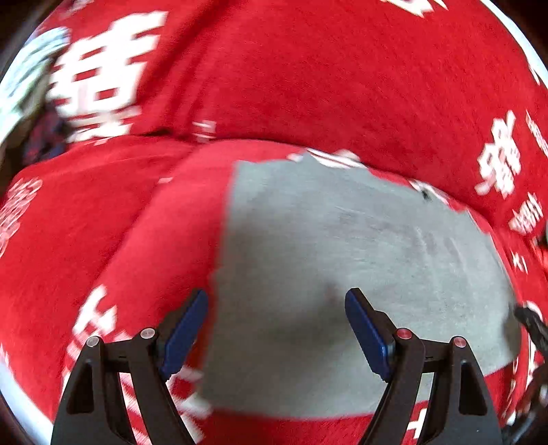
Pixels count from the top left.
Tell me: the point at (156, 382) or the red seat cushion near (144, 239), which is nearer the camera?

The point at (156, 382) is nearer.

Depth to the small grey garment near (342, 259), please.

About 18.1cm.

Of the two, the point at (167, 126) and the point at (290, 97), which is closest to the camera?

The point at (290, 97) is the nearer one.

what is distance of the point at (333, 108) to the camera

I'd say 25.6cm.

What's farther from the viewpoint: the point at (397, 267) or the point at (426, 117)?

The point at (426, 117) sits farther back.

